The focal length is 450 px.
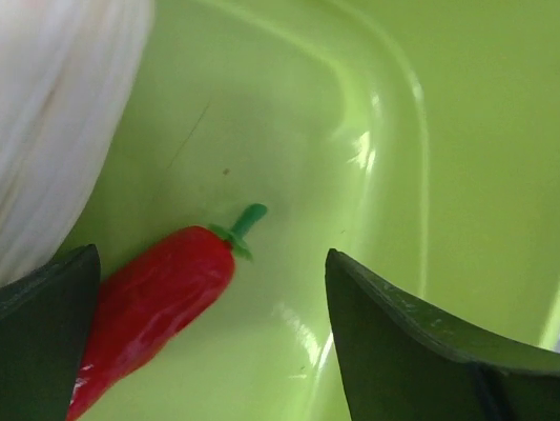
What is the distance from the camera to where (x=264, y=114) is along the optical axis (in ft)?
0.552

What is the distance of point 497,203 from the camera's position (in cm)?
17.1

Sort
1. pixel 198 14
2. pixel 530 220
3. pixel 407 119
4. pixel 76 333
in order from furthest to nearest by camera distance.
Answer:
1. pixel 407 119
2. pixel 530 220
3. pixel 198 14
4. pixel 76 333

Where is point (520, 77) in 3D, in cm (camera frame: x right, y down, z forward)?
(7.5, -4.2, 15.1)

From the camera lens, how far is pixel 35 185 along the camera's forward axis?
0.103 meters

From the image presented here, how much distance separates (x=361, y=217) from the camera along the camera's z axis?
0.668ft

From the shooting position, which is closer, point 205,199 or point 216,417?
point 205,199

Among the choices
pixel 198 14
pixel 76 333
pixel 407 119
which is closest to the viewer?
pixel 76 333

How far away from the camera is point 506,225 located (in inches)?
6.67

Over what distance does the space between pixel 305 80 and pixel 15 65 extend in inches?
4.20

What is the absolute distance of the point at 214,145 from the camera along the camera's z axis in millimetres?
162

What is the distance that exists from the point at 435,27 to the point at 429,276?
0.096 meters

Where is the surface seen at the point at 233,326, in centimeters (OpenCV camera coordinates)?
(-2.0, 4.9, 19.0)

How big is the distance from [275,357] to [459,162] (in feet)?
0.370

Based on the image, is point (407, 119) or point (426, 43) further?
point (407, 119)

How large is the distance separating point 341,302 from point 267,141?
72 mm

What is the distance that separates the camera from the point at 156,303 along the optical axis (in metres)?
0.142

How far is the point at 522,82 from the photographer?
0.152 m

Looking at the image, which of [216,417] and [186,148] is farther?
[216,417]

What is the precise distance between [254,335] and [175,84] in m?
0.110

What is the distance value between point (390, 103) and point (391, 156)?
0.071ft

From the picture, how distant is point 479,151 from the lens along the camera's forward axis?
0.172 meters

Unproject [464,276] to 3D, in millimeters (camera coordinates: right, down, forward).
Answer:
(70, 25, 182)
